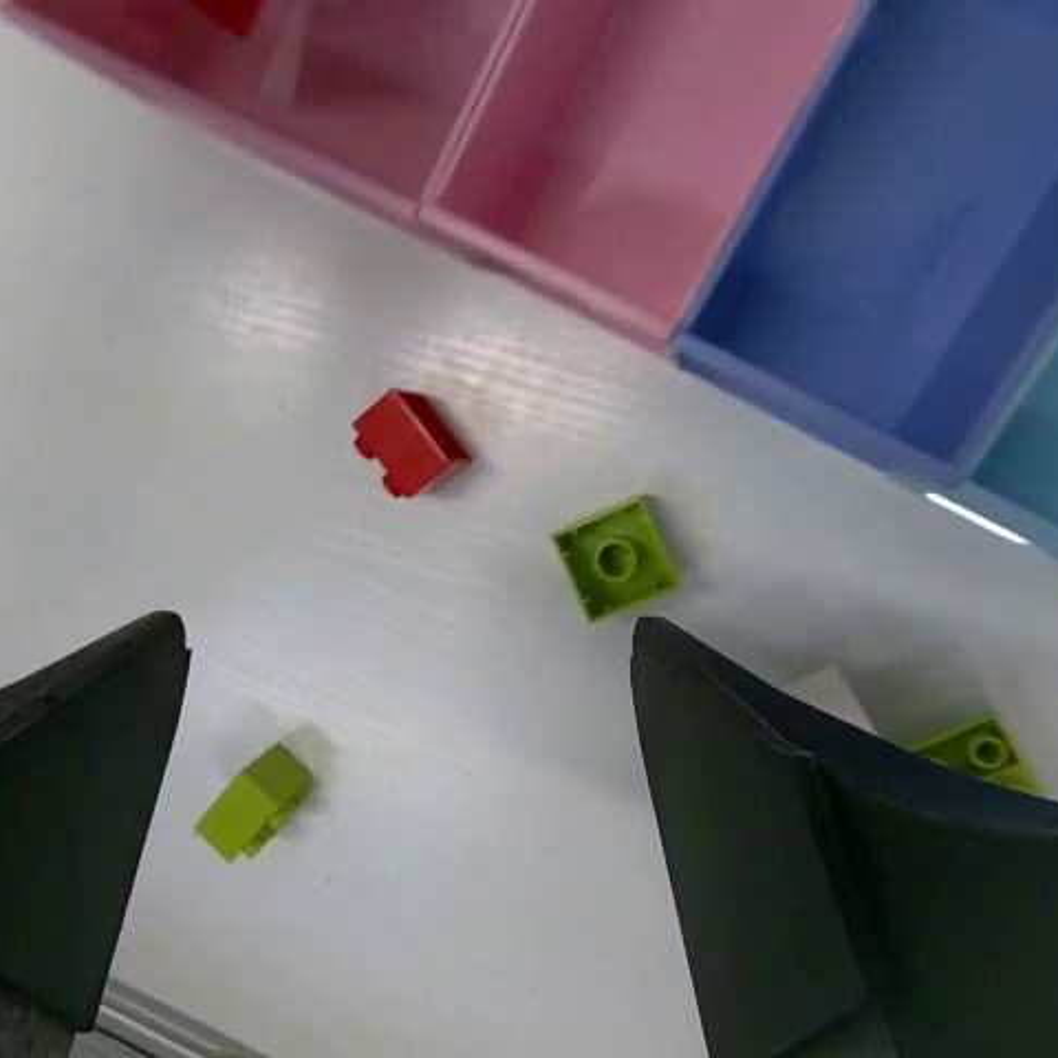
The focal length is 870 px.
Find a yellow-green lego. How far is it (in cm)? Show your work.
Pixel: (270, 787)
Opposite edges: (215, 847), (297, 761)
Size in the image = sqrt((297 - 215)^2 + (847 - 761)^2) = 119 px
True size: about 4.2 cm
Depth = focal length * true size / size in the image = 870 * 4.2 / 119 = 30.7 cm
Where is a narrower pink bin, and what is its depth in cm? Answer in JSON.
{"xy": [583, 144], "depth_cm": 28.3}
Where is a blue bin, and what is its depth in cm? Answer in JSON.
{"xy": [895, 281], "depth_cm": 26.3}
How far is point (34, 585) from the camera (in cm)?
36.1
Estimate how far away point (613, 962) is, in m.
0.311
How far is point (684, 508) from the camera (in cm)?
28.9
